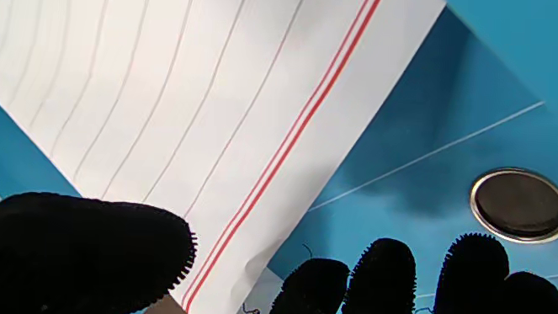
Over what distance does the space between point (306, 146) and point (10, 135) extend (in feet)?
0.665

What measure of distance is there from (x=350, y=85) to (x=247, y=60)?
3.8cm

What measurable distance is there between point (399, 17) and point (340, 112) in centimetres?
3.3

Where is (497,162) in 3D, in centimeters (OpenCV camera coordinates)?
(6.5, 0.2, 13.8)

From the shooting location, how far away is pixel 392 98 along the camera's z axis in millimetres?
145

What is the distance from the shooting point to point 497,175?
5.53 inches

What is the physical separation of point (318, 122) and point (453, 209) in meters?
0.056

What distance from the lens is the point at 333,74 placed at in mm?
142

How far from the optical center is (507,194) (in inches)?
5.61

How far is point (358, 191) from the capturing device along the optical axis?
17.8cm

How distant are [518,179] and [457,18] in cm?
5.2

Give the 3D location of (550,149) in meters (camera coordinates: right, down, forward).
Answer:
(0.075, -0.002, 0.127)

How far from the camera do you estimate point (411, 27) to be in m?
0.125

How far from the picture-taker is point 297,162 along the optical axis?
0.518 ft

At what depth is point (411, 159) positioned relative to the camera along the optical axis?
15.5 centimetres

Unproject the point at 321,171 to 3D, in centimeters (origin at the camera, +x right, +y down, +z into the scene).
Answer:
(1.4, 0.5, 15.3)

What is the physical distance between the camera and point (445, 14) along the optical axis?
12.2 centimetres

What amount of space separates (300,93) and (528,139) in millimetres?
68

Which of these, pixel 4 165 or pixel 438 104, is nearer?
pixel 438 104

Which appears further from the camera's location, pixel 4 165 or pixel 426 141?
pixel 4 165
